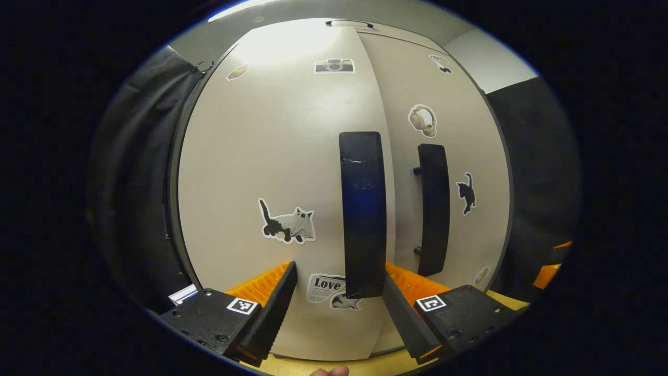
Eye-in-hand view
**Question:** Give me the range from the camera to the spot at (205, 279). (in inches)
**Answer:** ~5.5 inches.

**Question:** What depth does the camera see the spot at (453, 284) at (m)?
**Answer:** ~0.152 meters.

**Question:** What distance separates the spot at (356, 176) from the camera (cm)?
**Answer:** ~11.0 centimeters.

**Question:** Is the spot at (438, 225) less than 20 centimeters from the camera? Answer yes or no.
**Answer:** Yes.

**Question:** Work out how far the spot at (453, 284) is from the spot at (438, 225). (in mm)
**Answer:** ~144 millimeters.

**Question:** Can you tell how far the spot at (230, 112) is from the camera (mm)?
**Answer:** ~148 millimeters.

